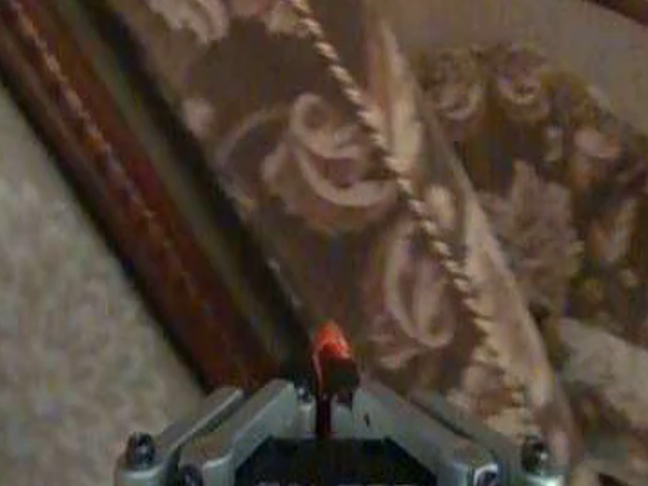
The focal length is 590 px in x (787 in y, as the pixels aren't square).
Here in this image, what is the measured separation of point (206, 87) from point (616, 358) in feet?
3.46

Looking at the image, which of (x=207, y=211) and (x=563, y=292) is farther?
(x=563, y=292)

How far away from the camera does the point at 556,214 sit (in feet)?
4.47

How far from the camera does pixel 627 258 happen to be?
4.810ft

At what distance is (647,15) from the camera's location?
1.60 metres

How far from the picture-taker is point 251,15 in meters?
0.58

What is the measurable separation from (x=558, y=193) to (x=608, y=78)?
0.40m

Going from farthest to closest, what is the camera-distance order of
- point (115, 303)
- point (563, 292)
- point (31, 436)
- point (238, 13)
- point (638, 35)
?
1. point (638, 35)
2. point (563, 292)
3. point (115, 303)
4. point (31, 436)
5. point (238, 13)

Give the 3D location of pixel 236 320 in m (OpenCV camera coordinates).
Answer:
(-0.121, 0.078, 0.817)

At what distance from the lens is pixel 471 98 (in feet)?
4.18

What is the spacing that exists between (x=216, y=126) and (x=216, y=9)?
91 millimetres

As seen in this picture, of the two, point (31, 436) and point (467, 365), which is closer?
point (31, 436)

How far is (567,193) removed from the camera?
4.470ft

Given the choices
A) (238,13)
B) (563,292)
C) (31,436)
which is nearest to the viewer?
(238,13)

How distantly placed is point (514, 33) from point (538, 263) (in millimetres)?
446

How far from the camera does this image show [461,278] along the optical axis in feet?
2.33

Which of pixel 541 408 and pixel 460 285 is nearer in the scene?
pixel 460 285

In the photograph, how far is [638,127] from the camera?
57.50 inches

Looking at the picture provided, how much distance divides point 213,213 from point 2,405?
28.9cm

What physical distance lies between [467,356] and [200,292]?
13.68 inches

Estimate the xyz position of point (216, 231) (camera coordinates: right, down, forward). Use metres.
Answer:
(-0.141, -0.013, 0.768)

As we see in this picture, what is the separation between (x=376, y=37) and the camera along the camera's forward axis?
64.1cm

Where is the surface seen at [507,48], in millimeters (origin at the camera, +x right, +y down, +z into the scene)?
(411, -332, 1335)
